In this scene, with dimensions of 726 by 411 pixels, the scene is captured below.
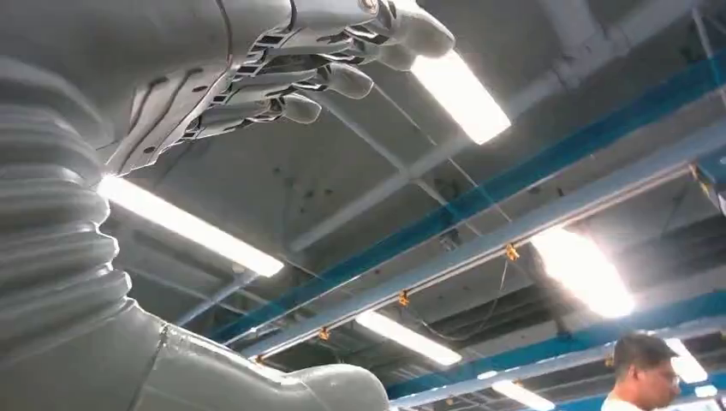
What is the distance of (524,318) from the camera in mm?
3130

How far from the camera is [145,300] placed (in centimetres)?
330.6

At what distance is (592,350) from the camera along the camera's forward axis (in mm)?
3089
